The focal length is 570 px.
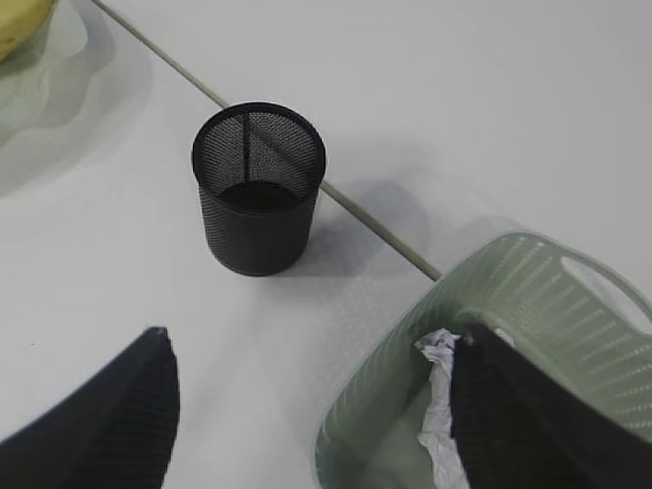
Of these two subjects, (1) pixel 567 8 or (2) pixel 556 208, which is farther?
(1) pixel 567 8

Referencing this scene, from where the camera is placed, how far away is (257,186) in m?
0.441

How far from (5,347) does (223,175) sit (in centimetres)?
18.5

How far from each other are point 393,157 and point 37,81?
0.303 meters

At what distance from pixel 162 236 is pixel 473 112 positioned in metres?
0.292

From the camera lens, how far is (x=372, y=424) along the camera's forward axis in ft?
1.204

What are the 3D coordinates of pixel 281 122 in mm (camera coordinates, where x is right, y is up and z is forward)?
(-29, 81, 375)

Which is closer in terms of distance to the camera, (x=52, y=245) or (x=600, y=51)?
(x=52, y=245)

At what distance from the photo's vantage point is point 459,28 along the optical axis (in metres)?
0.555

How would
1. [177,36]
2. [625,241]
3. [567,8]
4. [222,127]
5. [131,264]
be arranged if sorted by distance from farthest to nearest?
1. [567,8]
2. [177,36]
3. [625,241]
4. [131,264]
5. [222,127]

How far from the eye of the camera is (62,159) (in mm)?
447

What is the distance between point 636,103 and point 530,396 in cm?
53.6

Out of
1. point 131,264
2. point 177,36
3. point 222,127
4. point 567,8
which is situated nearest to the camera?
point 222,127

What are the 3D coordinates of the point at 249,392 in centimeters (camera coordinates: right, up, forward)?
(-5.1, -9.8, 38.6)

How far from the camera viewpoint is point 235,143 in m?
0.392

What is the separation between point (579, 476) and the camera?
69mm

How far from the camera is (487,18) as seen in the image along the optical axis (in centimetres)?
56.5

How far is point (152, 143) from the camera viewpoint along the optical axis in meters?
0.461

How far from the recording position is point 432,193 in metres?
0.471

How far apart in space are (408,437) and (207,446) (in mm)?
129

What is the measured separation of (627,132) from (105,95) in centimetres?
46.0

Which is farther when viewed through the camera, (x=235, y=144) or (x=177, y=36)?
(x=177, y=36)

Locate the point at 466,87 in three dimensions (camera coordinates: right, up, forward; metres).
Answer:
(0.129, 0.145, 0.523)
